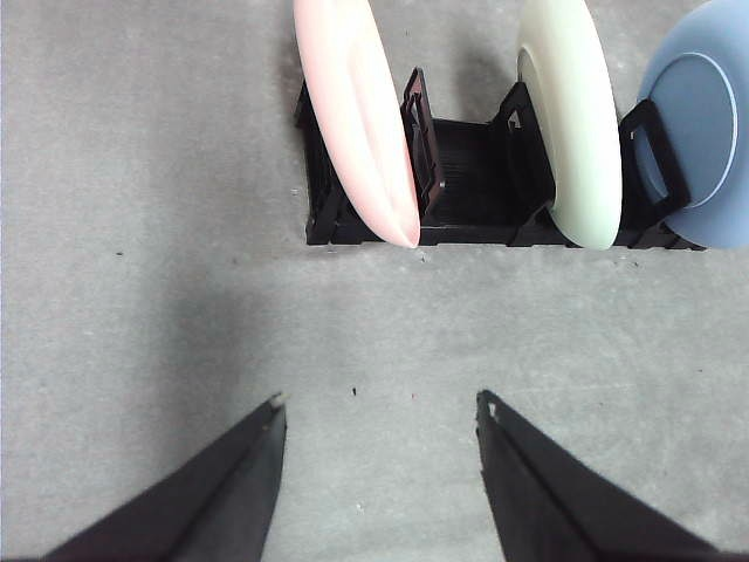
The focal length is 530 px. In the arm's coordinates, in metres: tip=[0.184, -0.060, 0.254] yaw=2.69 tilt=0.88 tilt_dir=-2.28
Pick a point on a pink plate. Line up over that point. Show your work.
Pink plate: at (344, 63)
Spot straight below the gripper: (271, 505)
Offset right in the image: about 0.000 m
Offset up in the image: about 0.187 m
Image right, in the arm's axes = (cos(yaw), sin(yaw)) = (cos(2.69), sin(2.69)) = (-0.900, 0.436)
Image up, in the arm's axes = (-sin(yaw), cos(yaw)) = (-0.436, -0.900)
Move = offset right * image right + offset up * image up = 0.000 * (-0.900, 0.436) + 0.187 * (-0.436, -0.900) = (-0.082, -0.168) m
Target = tip + move = (0.184, -0.060) + (-0.082, -0.168) = (0.102, -0.228) m
Length of the move = sqrt((-0.082)^2 + (-0.168)^2) = 0.187 m
Lined up before the move (within 0.02 m)? 0.187 >= 0.02, so no
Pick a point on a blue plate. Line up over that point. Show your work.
Blue plate: at (695, 81)
Spot straight below the gripper: (271, 505)
Offset right in the image: about 0.280 m
Offset up in the image: about 0.294 m
Image right, in the arm's axes = (cos(yaw), sin(yaw)) = (cos(2.69), sin(2.69)) = (-0.900, 0.436)
Image up, in the arm's axes = (-sin(yaw), cos(yaw)) = (-0.436, -0.900)
Move = offset right * image right + offset up * image up = 0.280 * (-0.900, 0.436) + 0.294 * (-0.436, -0.900) = (-0.380, -0.143) m
Target = tip + move = (0.184, -0.060) + (-0.380, -0.143) = (-0.196, -0.203) m
Length of the move = sqrt((-0.380)^2 + (-0.143)^2) = 0.406 m
Lined up before the move (within 0.02 m)? 0.406 >= 0.02, so no
